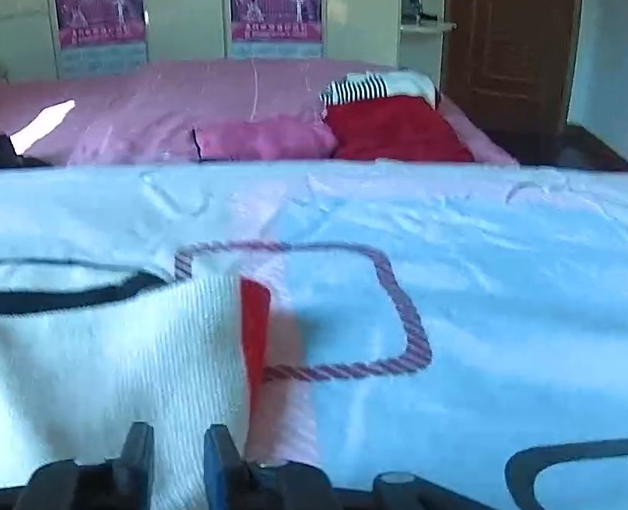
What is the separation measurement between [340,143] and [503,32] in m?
2.36

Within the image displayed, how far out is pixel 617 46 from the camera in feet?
9.12

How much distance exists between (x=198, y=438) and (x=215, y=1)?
2.48 metres

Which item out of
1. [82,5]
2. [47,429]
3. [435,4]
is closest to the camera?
[47,429]

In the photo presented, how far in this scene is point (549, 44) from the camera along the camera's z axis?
9.994ft

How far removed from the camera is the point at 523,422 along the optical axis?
8.55 inches

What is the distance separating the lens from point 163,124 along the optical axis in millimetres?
1258

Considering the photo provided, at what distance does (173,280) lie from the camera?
0.29 meters

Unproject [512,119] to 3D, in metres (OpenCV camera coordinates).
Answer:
(1.193, -0.796, 3.243)

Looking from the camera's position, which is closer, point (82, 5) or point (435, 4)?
point (82, 5)

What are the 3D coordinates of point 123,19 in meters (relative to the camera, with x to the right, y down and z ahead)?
(-0.792, -1.062, 2.342)

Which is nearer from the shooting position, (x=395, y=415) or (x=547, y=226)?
(x=395, y=415)

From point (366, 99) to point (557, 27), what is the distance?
2335mm

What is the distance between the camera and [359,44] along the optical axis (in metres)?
2.52

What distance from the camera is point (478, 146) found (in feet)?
4.13

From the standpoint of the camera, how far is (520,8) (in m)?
2.93

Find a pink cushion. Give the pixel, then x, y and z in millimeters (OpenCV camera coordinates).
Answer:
(262,138), at (-94, -224, 1110)

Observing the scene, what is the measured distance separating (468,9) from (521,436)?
3146mm

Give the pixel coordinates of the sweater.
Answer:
[52,364]
